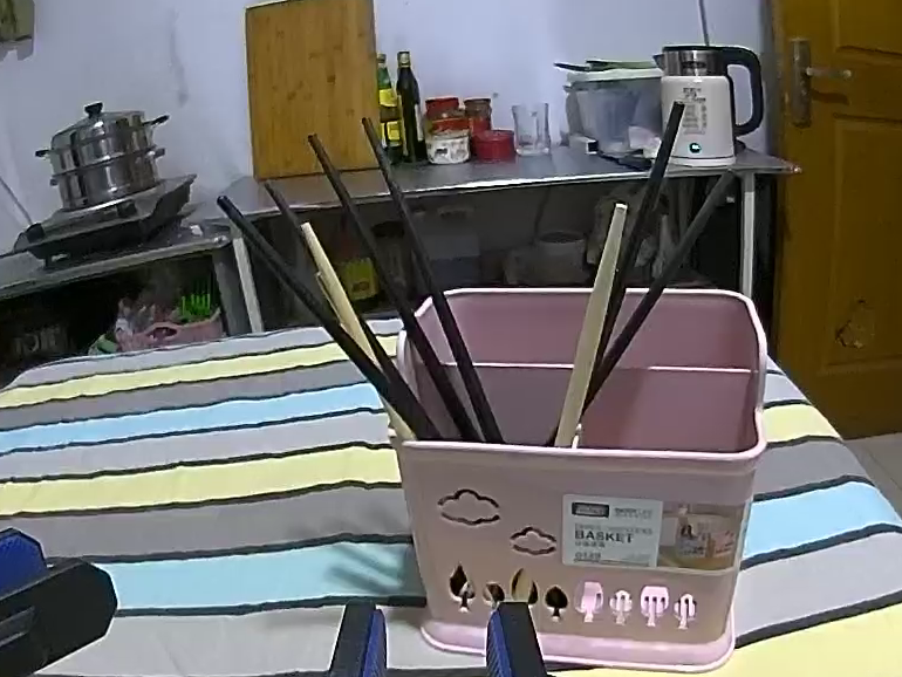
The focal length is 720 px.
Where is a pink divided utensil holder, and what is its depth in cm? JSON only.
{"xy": [620, 534], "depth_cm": 27.4}
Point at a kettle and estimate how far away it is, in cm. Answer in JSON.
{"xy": [698, 79], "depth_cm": 115.6}
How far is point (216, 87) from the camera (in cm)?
156.4
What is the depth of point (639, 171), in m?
1.247
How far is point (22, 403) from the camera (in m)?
0.660
